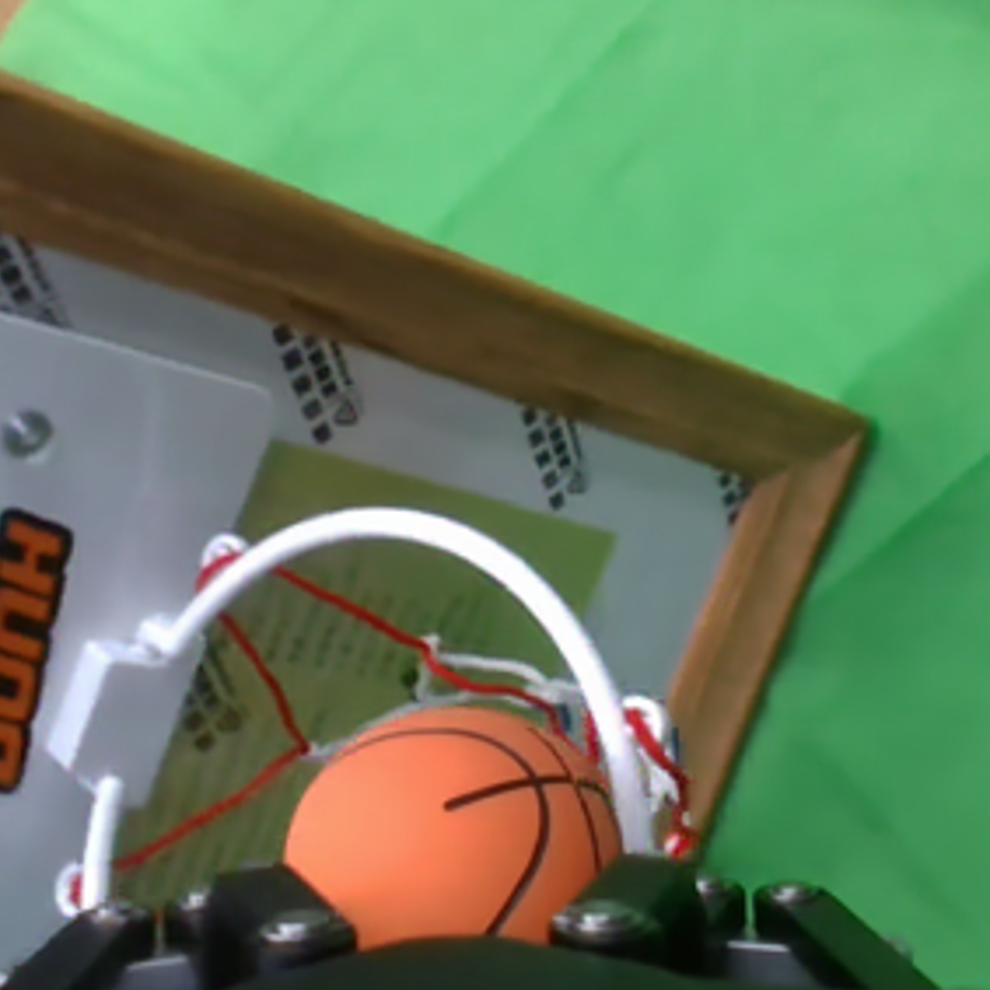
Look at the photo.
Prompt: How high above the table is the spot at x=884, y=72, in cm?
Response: Its height is 0.0 cm.

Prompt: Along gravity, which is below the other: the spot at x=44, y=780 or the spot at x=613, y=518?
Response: The spot at x=613, y=518 is lower.

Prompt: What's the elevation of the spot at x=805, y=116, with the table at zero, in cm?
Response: It's 0.0 cm up.

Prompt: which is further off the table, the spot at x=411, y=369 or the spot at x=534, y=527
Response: The spot at x=411, y=369 is higher.

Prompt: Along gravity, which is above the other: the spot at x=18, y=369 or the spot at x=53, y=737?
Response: The spot at x=18, y=369 is higher.

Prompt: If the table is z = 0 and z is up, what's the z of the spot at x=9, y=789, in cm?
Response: Its height is 20.8 cm.

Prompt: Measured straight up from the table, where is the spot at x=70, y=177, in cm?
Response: Its height is 23.8 cm.

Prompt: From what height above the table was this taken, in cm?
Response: The camera is at 50.4 cm.

